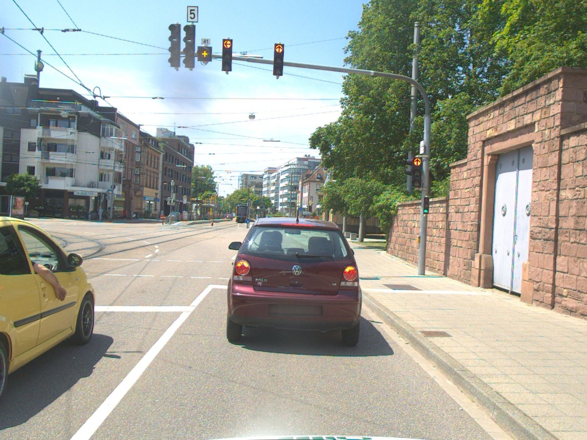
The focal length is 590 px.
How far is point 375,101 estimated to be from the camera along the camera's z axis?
25773 mm

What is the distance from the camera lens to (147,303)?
9744 mm

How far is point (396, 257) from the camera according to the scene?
2239cm

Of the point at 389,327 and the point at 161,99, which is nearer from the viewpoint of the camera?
the point at 389,327

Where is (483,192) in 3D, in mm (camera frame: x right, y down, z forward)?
(4378, -600, 13644)

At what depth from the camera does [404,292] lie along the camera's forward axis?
12084 millimetres

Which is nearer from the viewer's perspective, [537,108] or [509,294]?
[537,108]

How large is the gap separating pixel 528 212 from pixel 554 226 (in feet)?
5.77

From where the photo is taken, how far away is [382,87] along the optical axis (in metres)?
25.7

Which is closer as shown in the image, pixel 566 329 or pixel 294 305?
pixel 294 305

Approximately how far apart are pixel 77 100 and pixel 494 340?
7720cm

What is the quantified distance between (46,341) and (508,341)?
504cm

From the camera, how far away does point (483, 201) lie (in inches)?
536

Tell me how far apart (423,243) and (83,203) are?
6432cm

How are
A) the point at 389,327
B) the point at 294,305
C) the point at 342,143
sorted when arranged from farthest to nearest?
the point at 342,143
the point at 389,327
the point at 294,305

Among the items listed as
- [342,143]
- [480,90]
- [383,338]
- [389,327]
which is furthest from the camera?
[342,143]

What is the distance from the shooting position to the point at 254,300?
21.8ft

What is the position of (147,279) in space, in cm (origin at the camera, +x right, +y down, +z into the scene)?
(-326, 127, 1325)

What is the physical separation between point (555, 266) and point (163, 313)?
6410 millimetres

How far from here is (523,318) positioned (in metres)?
8.68

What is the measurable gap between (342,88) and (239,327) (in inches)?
953

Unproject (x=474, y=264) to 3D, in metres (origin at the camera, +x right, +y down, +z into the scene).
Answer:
(4.25, 1.00, 13.89)

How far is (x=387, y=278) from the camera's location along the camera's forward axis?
50.8ft
